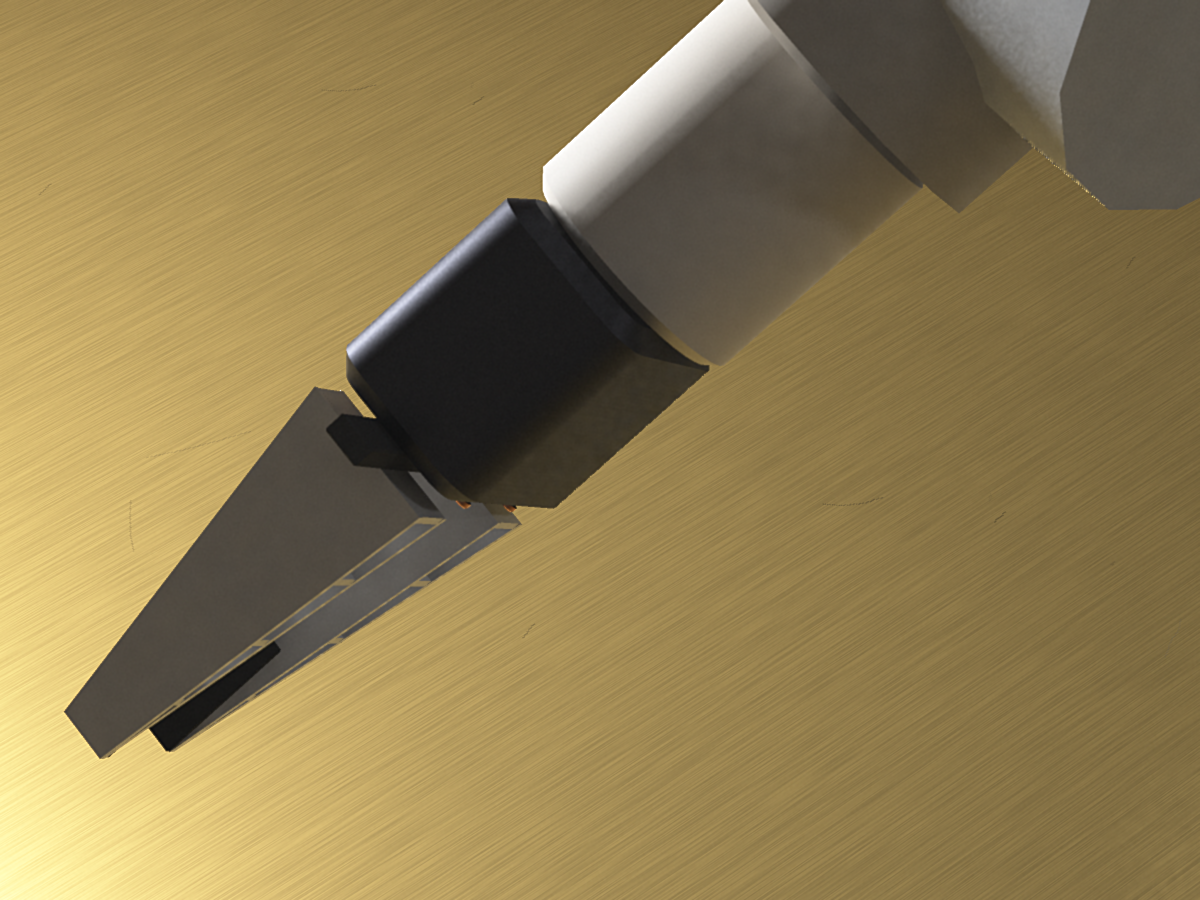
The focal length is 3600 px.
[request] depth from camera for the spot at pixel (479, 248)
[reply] Roughly 807 millimeters.
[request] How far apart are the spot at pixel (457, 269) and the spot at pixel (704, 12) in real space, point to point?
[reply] Roughly 814 millimeters.
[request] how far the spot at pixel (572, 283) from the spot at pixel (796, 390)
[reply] Roughly 641 millimeters.
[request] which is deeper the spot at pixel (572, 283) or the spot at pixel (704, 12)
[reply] The spot at pixel (704, 12).
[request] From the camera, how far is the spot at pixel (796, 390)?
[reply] Roughly 1436 millimeters.
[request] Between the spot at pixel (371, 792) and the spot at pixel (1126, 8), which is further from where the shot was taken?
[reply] The spot at pixel (371, 792).
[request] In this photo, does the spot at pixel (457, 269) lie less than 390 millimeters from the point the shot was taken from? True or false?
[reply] False.
